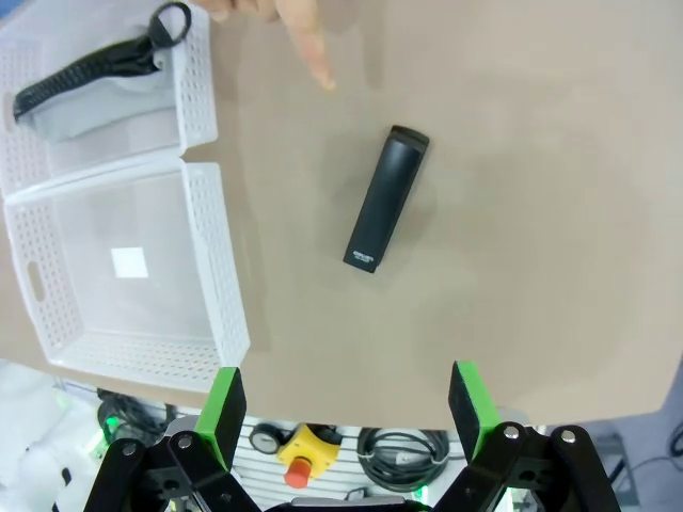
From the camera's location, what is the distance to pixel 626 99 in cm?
25.4

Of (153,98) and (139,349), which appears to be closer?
(153,98)

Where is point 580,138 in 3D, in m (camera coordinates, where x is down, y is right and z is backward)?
(-0.108, 0.203, -0.277)

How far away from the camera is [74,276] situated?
1.392 feet

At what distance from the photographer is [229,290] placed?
35.7 cm

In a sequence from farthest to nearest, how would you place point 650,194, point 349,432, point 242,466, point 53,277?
point 242,466 → point 349,432 → point 53,277 → point 650,194

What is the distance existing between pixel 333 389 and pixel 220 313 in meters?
0.153

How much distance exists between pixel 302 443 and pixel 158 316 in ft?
0.969

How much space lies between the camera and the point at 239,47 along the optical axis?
30.4cm

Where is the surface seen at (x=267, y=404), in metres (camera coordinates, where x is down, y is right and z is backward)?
(0.164, -0.087, -0.427)

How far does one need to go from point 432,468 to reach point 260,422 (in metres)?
0.299

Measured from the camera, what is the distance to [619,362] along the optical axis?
33.2 centimetres

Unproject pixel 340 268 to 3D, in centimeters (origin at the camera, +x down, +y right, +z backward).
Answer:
(0.4, -0.1, -35.5)

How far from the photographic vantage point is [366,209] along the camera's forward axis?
29.0 cm

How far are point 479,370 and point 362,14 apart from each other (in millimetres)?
349

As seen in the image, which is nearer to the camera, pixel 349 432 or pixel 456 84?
pixel 456 84

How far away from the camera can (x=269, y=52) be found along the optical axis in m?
0.302

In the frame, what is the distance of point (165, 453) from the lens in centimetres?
9.1

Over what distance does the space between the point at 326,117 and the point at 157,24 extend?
0.162 meters

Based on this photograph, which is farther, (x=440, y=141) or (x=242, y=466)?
(x=242, y=466)

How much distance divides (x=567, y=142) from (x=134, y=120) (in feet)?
1.353

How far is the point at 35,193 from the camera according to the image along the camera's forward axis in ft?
1.056

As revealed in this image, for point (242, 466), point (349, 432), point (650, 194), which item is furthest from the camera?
point (242, 466)
